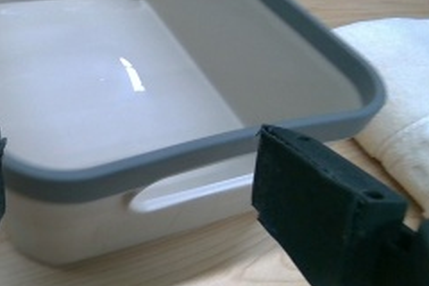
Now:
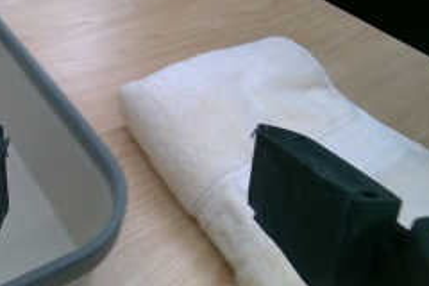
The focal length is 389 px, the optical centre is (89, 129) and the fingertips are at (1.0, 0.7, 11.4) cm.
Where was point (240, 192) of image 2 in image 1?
out of view
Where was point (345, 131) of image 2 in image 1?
out of view
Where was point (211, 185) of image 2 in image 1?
[410, 123]
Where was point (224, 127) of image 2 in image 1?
[424, 77]
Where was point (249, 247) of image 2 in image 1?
out of view
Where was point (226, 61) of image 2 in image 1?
[417, 27]
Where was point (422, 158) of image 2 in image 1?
out of view
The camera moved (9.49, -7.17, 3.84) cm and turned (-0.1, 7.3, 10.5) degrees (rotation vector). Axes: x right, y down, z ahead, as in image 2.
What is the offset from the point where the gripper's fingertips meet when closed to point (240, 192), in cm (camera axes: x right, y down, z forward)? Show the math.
Match in image 1: out of view, so can't triangulate
Estimated depth ≈ 22.4 cm
Right of the camera = (x − centre x) × depth / focal length = (240 − 89) × 22.4 / 389 = 8.7 cm
Down from the camera = (y − centre y) × depth / focal length = (192 − 129) × 22.4 / 389 = 3.6 cm
From the fingertips = (right, down, depth) − fingertips = (8.7, 3.6, 22.4) − (1.0, 0.7, 11.4) = (7.7, 2.9, 11.0) cm
Would the fingertips close on that exact spot? no
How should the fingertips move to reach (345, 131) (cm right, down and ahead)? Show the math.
Match in image 1: out of view, so can't triangulate
Estimated depth ≈ 27.2 cm
Right of the camera ≈ 18.1 cm
Down from the camera ≈ 0.2 cm
From the fingertips = (right, down, depth) − fingertips = (18.1, 0.2, 27.2) − (1.0, 0.7, 11.4) = (17.1, -0.5, 15.8) cm
Would the fingertips close on that exact spot? no
